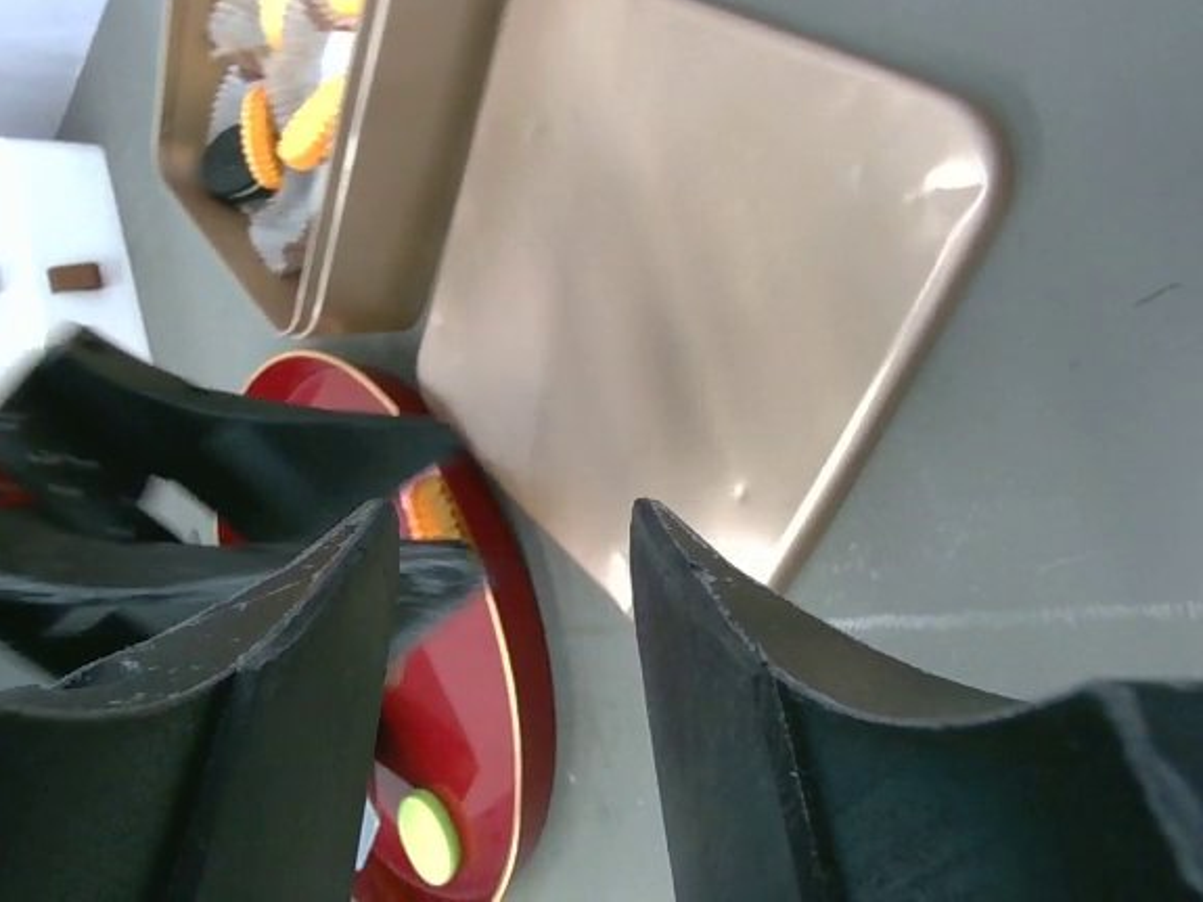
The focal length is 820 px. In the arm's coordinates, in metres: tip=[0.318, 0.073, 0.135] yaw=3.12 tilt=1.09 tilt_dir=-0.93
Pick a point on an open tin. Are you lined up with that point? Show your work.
Open tin: pixel (425, 128)
Where the gripper would land if lowered vertically: (829, 457)
Gap right in the picture ≈ -0.149 m
Gap up in the picture ≈ 0.106 m
Picture right, in the arm's axes = (cos(yaw), sin(yaw)) = (cos(3.12), sin(3.12)) = (-1.000, 0.022)
Picture up, in the arm's axes = (-sin(yaw), cos(yaw)) = (-0.022, -1.000)
Move = gap right * picture right + gap up * picture up = -0.149 * (-1.000, 0.022) + 0.106 * (-0.022, -1.000) = (0.147, -0.109) m
Target = tip + move = (0.318, 0.073) + (0.147, -0.109) = (0.465, -0.036) m
Distance to move = sqrt(0.147^2 + (-0.109)^2) = 0.183 m
Lined up (within 0.02 m)? 0.183 >= 0.02, so no
